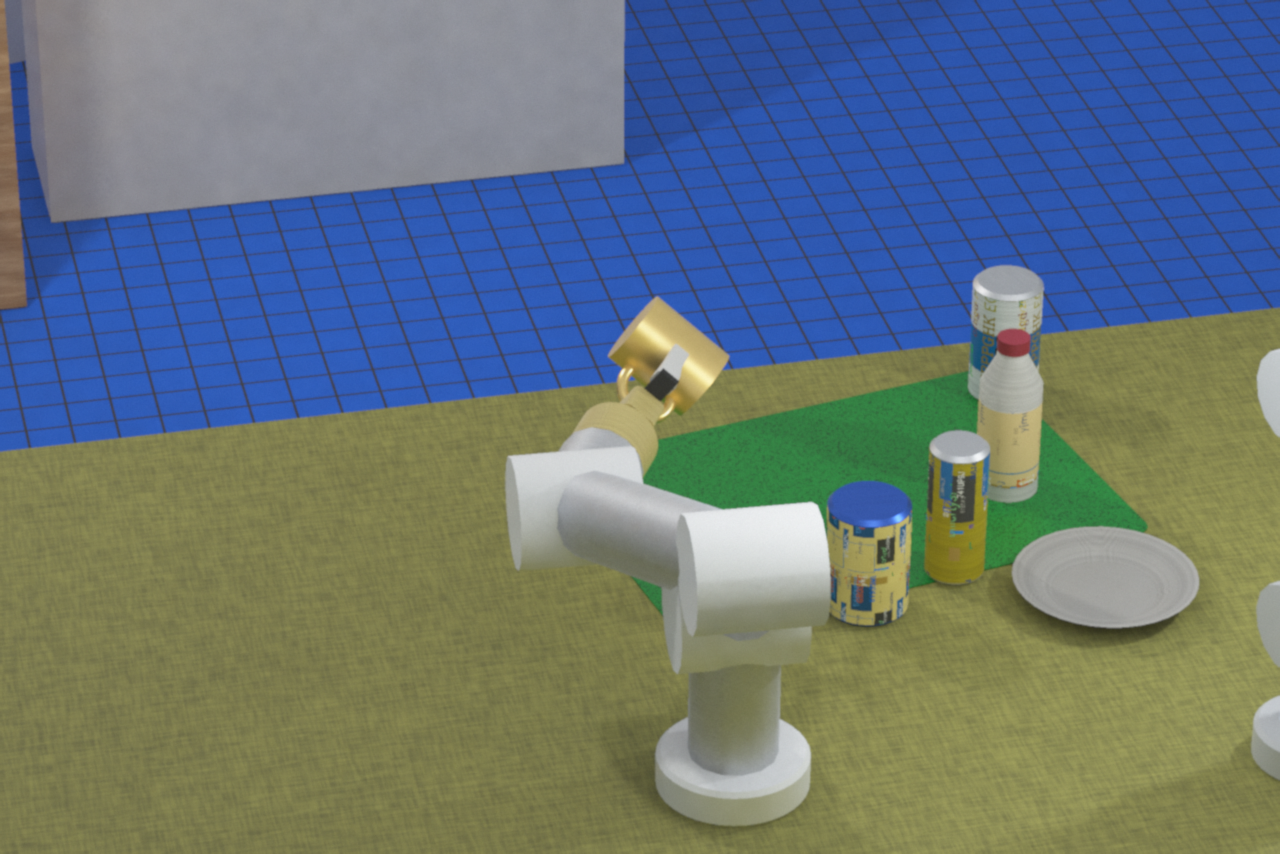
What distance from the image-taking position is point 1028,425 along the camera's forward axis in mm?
4120

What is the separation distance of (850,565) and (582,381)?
1662 mm

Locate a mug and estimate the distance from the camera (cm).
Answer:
(654,348), 401.2 cm

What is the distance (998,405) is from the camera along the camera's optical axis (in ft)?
13.477

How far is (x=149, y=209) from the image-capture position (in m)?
5.941

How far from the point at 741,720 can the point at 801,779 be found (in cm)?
8.0

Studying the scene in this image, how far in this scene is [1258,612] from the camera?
147.73 inches

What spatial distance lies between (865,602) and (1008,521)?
0.751ft

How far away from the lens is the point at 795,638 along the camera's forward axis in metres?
3.650

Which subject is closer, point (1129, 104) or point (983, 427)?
point (983, 427)

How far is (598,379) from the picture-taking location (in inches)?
219.77

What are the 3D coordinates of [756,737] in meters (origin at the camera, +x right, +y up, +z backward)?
(0.095, -0.254, -3.711)

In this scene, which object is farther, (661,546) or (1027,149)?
(1027,149)

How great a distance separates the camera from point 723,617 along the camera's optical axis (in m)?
3.551

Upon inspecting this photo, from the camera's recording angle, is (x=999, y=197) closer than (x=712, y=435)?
No

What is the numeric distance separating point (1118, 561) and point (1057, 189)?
2.008 meters

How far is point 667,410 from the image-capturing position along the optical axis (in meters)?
4.023

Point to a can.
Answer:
(957, 507)

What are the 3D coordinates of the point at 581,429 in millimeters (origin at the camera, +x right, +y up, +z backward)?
(-50, -2, -3894)
